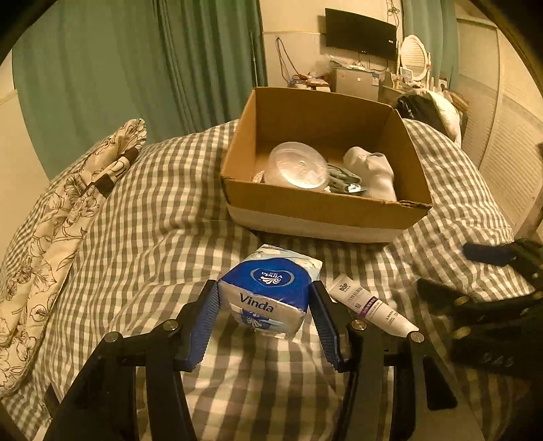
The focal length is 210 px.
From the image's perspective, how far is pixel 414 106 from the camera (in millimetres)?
755

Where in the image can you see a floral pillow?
(61,221)

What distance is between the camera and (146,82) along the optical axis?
1129mm

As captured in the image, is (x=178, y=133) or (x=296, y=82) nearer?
(x=296, y=82)

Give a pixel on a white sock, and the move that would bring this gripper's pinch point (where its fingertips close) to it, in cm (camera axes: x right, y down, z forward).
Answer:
(373, 173), offset (13.5, -10.7, 9.2)

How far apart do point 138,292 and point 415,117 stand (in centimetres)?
131.6

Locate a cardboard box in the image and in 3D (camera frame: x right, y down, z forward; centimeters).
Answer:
[326, 207], at (5.8, -2.3, 18.6)

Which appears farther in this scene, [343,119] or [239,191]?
[343,119]

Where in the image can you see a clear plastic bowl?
[295, 170]

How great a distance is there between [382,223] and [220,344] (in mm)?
193

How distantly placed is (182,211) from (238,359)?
191 millimetres

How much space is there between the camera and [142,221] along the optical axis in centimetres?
26.2

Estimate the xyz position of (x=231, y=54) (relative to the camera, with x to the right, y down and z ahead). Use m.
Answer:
(-0.299, -1.664, 1.407)

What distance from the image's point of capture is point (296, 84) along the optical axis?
53.01 inches

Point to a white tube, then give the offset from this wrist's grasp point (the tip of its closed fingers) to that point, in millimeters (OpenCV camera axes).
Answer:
(370, 307), offset (111, 43, 55)

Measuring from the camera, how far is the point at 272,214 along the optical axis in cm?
21.3

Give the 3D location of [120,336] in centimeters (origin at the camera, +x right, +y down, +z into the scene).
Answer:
(-5.8, 4.2, 6.3)

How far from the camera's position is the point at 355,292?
0.684 ft

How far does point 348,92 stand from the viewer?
4.273ft

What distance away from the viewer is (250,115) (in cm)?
25.1

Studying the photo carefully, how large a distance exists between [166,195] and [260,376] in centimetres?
25.0

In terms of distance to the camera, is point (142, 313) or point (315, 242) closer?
point (142, 313)
